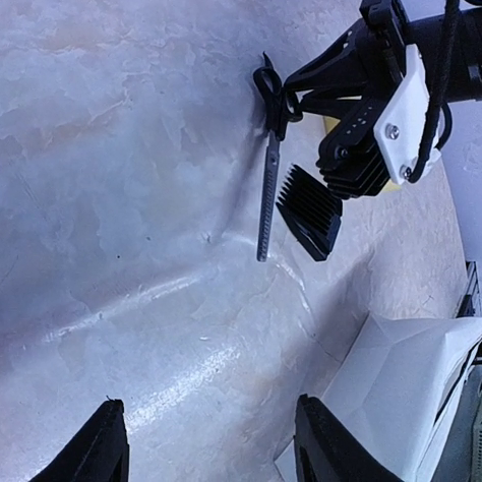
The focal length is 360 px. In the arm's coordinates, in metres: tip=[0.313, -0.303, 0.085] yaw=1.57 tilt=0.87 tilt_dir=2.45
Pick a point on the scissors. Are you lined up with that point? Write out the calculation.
Scissors: at (281, 103)
Where the gripper would land if lowered straight down: (110, 373)
Error right in the image ≈ 0.120 m
Error up in the image ≈ 0.174 m
Image right, in the arm's axes = (cos(yaw), sin(yaw)) = (cos(1.57), sin(1.57)) = (0.001, 1.000)
Image up, in the arm's axes = (-sin(yaw), cos(yaw)) = (-1.000, 0.001)
Move = error right * image right + error up * image up = 0.120 * (0.001, 1.000) + 0.174 * (-1.000, 0.001) = (-0.174, 0.120) m
Target = tip + move = (0.313, -0.303) + (-0.174, 0.120) = (0.139, -0.183) m
Length of the move = sqrt((-0.174)^2 + 0.120^2) = 0.211 m
Lined up (within 0.02 m)? 0.211 >= 0.02, so no
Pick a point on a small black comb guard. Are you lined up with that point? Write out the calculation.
Small black comb guard: at (310, 209)
Where the gripper would land if lowered straight down: (110, 373)
Error right in the image ≈ 0.140 m
Error up in the image ≈ 0.095 m
Image right, in the arm's axes = (cos(yaw), sin(yaw)) = (cos(1.57), sin(1.57)) = (0.001, 1.000)
Image up, in the arm's axes = (-sin(yaw), cos(yaw)) = (-1.000, 0.001)
Move = error right * image right + error up * image up = 0.140 * (0.001, 1.000) + 0.095 * (-1.000, 0.001) = (-0.095, 0.140) m
Target = tip + move = (0.313, -0.303) + (-0.095, 0.140) = (0.218, -0.163) m
Length of the move = sqrt((-0.095)^2 + 0.140^2) = 0.169 m
Lined up (within 0.02 m)? 0.169 >= 0.02, so no
